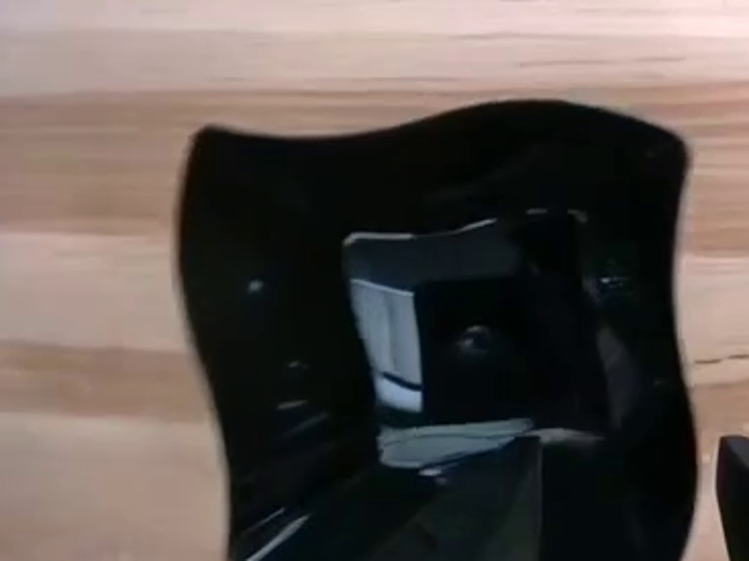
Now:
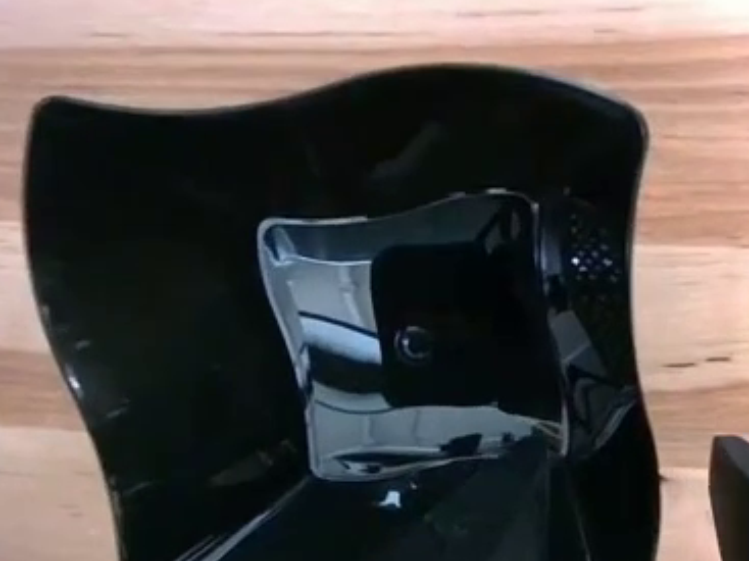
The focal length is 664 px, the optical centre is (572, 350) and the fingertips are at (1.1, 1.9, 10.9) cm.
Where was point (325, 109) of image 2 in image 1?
[418, 137]
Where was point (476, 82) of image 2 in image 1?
[543, 116]
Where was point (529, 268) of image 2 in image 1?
[576, 279]
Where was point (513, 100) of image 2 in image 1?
[573, 132]
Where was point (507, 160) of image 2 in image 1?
[563, 183]
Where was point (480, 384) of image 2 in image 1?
[530, 381]
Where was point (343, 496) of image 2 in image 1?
[401, 480]
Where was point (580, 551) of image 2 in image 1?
[626, 525]
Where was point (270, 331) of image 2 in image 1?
[349, 331]
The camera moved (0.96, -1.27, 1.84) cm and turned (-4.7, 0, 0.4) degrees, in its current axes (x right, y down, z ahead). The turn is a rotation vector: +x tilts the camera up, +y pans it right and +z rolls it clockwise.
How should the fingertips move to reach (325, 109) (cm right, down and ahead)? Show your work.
Match in image 1: (418, 137)
Lens distortion: small
Corrected for the turn = (418, 137) rotated by (4.7, 0, -0.4) degrees = (412, 76)
Shift in x = 412 - 325 = 87 px
Pixels from centre = 412 - 572 = -160 px
Depth = (focal length · move right - pixels from centre · move ahead) / shift = (664 · 0.96 - (-160) · 1.84) / 87 = (637.44 - (-294.4)) / 87 = 931.84 / 87 = 10.7 cm
Right of the camera = (x - centre x) · depth / focal length = (325 - 572) · 10.7 / 664 = -4.0 cm
Down from the camera = (y - centre y) · depth / focal length = (109 - 350) · 10.7 / 664 = -3.9 cm
Offset = (right, down, depth) - fingertips = (-4.0, -3.9, 10.7) - (1.1, 1.9, 10.9) = (-5.1, -5.8, -0.2) cm
Would the fingertips close on that exact spot? no
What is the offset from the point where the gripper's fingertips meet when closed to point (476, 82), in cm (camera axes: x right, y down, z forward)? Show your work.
Match in image 1: (543, 116)
Lens distortion: small
Corrected for the turn = (543, 116) rotated by (4.7, 0, -0.4) degrees = (540, 53)
Shift in x = 540 - 476 = 64 px
Pixels from centre = 540 - 572 = -32 px
Depth = (focal length · move right - pixels from centre · move ahead) / shift = (664 · 0.96 - (-32) · 1.84) / 64 = (637.44 - (-58.88)) / 64 = 696.32 / 64 = 10.9 cm
Right of the camera = (x - centre x) · depth / focal length = (476 - 572) · 10.9 / 664 = -1.6 cm
Down from the camera = (y - centre y) · depth / focal length = (82 - 350) · 10.9 / 664 = -4.4 cm
Offset = (right, down, depth) - fingertips = (-1.6, -4.4, 10.9) - (1.1, 1.9, 10.9) = (-2.7, -6.3, 0.0) cm
Would the fingertips close on that exact spot? no
